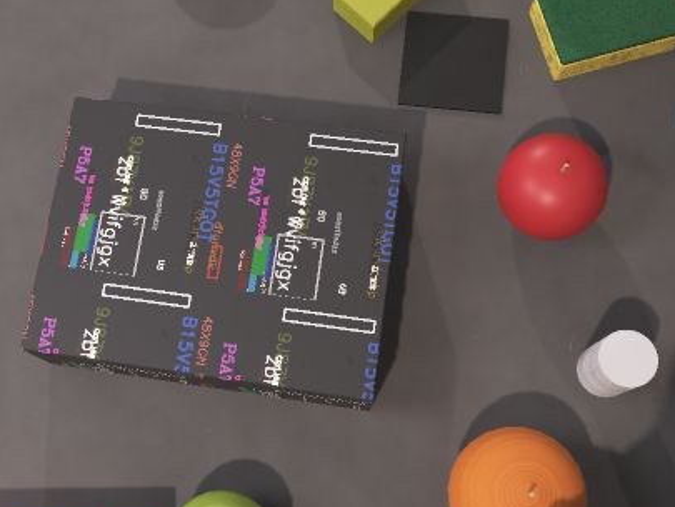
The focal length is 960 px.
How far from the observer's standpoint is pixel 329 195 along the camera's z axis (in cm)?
59.9

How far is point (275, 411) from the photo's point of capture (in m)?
0.629

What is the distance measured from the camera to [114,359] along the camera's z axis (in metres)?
0.573

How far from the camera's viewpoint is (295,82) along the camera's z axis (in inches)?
27.09

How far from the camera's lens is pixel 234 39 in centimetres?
69.7

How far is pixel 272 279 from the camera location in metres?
0.585

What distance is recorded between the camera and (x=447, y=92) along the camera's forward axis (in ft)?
2.240

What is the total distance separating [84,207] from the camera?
23.51 inches

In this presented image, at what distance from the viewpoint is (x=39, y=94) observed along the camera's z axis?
2.253 ft
